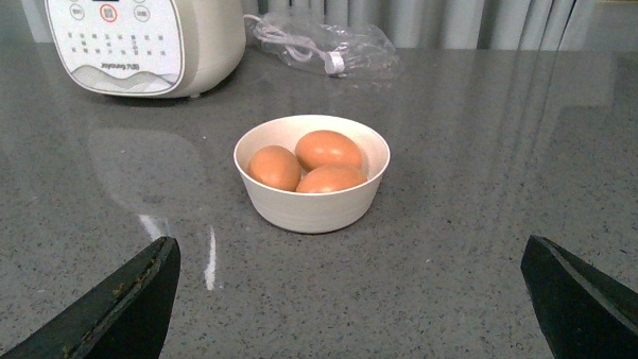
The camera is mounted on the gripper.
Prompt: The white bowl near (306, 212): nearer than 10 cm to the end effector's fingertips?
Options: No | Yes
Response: No

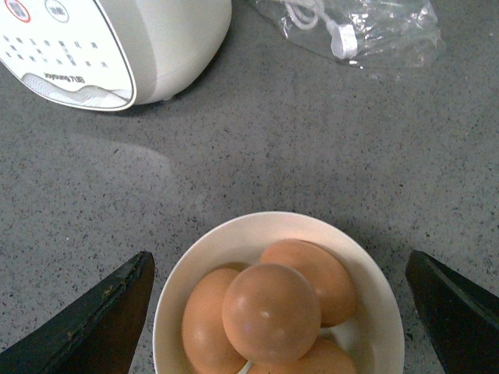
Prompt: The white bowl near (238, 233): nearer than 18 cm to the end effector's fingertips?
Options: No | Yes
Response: Yes

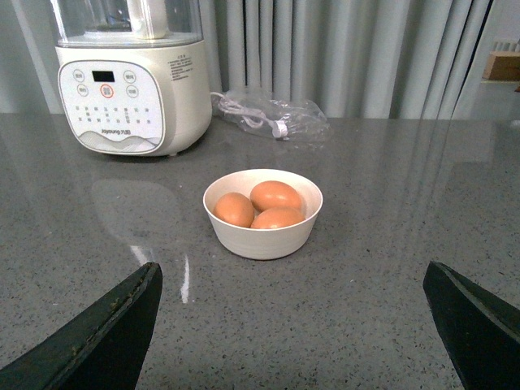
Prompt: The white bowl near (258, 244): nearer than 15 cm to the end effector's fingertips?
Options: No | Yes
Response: No

